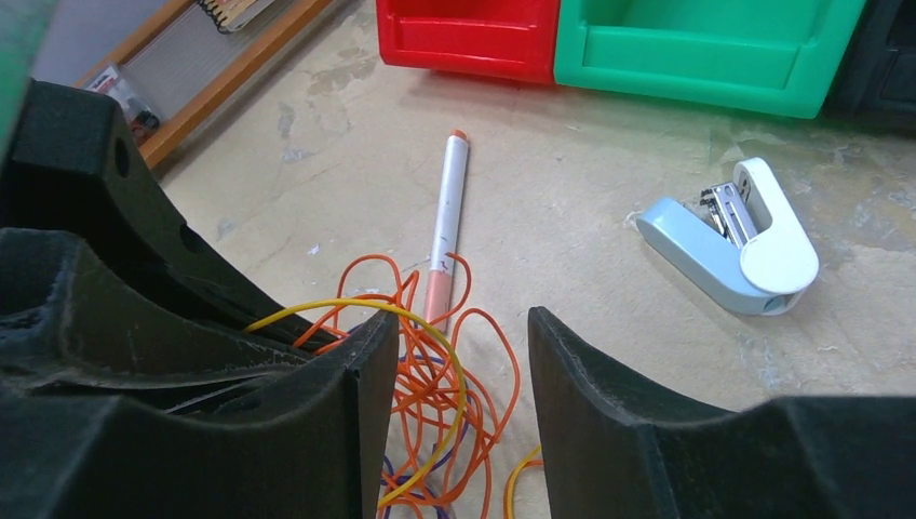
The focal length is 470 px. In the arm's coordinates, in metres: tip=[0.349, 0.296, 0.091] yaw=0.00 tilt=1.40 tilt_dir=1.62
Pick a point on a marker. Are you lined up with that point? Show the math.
Marker: at (456, 145)
Where the gripper would land if it went straight down: (519, 378)
Offset right in the picture ~ -0.026 m
Offset up in the picture ~ 0.136 m
Picture right, in the arm's axes = (cos(yaw), sin(yaw)) = (cos(0.00), sin(0.00)) = (1.000, 0.000)
Picture up, in the arm's axes = (-sin(yaw), cos(yaw)) = (0.000, 1.000)
Move = offset right * picture right + offset up * picture up = -0.026 * (1.000, 0.000) + 0.136 * (0.000, 1.000) = (-0.026, 0.136) m
Goal = tip + move = (0.349, 0.296) + (-0.026, 0.136) = (0.323, 0.432) m
Length of the move = sqrt((-0.026)**2 + 0.136**2) = 0.138 m
Lined up (within 0.02 m)? 0.138 >= 0.02, so no
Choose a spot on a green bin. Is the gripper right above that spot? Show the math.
Green bin: at (745, 54)
Where the gripper would land if it went straight down: (519, 378)
Offset right in the picture ~ 0.117 m
Offset up in the picture ~ 0.117 m
Picture right, in the arm's axes = (cos(yaw), sin(yaw)) = (cos(0.00), sin(0.00)) = (1.000, 0.000)
Picture up, in the arm's axes = (-sin(yaw), cos(yaw)) = (0.000, 1.000)
Move = offset right * picture right + offset up * picture up = 0.117 * (1.000, 0.000) + 0.117 * (0.000, 1.000) = (0.117, 0.117) m
Goal = tip + move = (0.349, 0.296) + (0.117, 0.117) = (0.466, 0.413) m
Length of the move = sqrt(0.117**2 + 0.117**2) = 0.165 m
Lined up (within 0.02 m)? 0.165 >= 0.02, so no
